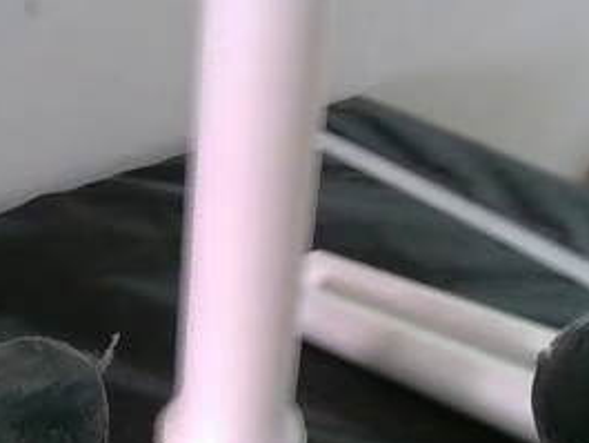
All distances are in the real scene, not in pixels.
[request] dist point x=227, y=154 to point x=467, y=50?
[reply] 64.6 centimetres
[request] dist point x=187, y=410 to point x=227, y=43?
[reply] 12.0 centimetres
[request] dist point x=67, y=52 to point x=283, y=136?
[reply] 32.7 centimetres
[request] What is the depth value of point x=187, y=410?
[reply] About 29.1 centimetres from the camera.
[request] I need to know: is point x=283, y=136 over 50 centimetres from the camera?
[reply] No.
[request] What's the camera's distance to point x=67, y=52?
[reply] It's about 53.6 centimetres away.
